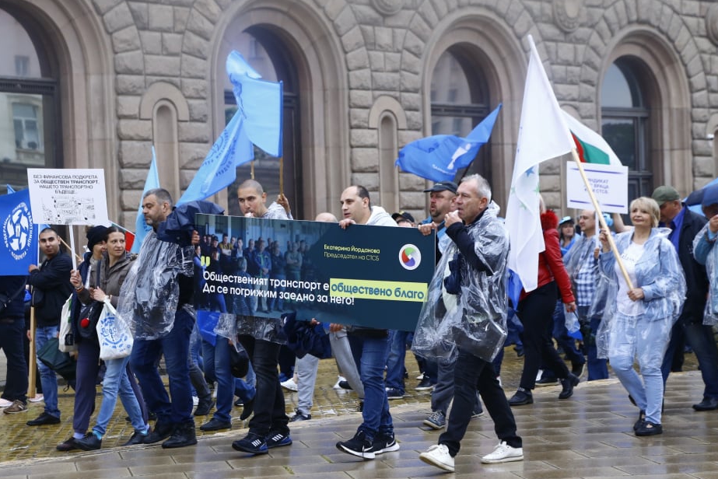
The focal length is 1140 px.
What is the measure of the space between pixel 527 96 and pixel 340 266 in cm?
208

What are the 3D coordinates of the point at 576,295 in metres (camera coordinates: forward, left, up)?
(12.64, -2.41, -0.62)

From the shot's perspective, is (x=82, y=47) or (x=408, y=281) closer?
(x=408, y=281)

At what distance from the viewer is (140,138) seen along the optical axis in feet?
55.3

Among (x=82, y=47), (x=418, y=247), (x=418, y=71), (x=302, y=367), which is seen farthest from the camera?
(x=418, y=71)

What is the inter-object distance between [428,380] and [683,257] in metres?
3.21

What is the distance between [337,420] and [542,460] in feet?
7.32

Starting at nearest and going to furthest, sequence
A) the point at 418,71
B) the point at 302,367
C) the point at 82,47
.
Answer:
the point at 302,367, the point at 82,47, the point at 418,71

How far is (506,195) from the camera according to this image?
21.4 m

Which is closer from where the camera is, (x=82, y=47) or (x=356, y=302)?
(x=356, y=302)

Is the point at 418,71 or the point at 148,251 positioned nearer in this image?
the point at 148,251

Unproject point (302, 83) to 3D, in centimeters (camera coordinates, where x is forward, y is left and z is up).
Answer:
(1920, 96, 263)

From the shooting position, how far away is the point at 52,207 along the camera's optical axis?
9.48 m

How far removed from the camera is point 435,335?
7294 millimetres

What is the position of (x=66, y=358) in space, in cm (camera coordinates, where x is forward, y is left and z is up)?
(930, 239, -97)

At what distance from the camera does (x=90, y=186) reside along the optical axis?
371 inches

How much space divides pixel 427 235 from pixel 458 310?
627 mm

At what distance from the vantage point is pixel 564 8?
21.5 m

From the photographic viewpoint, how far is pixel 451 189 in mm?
8133

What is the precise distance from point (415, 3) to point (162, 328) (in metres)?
12.8

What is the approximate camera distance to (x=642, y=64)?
23.5 m

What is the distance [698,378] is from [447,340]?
4.86m

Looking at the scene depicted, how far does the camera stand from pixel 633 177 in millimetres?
23808
